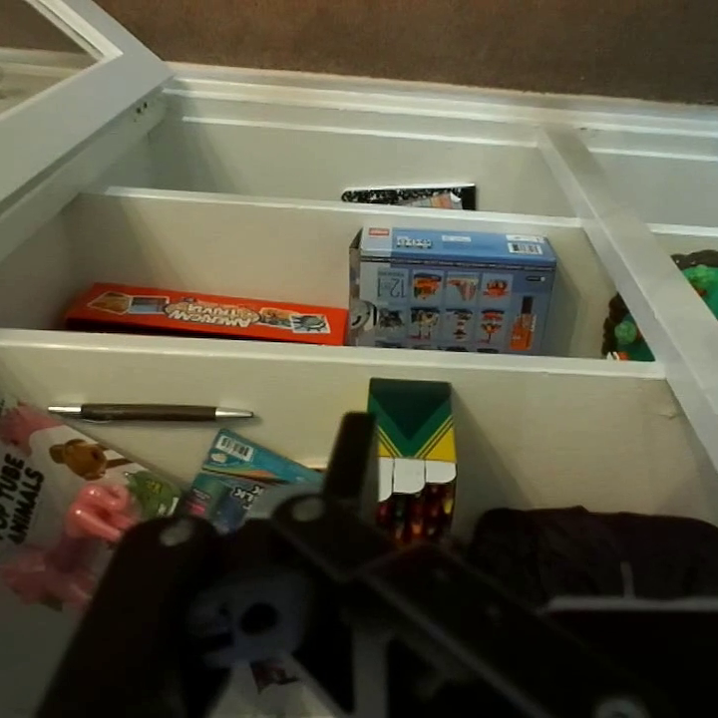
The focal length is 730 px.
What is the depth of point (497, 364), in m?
0.50
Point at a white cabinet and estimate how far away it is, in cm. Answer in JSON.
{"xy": [261, 145], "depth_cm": 96.9}
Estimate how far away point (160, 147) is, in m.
0.97
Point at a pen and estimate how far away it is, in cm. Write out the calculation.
Location: (156, 413)
Opposite edges: (51, 412), (252, 412)
Size in the image = 252 - 51 = 201 px
Real size ≈ 13.4 cm
Depth = focal length * real size / size in the image = 730 * 13.4 / 201 = 48.7 cm
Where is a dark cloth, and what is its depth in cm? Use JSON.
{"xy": [608, 549], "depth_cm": 53.1}
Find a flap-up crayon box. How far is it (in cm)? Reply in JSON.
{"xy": [414, 438], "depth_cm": 45.6}
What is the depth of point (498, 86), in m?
1.04
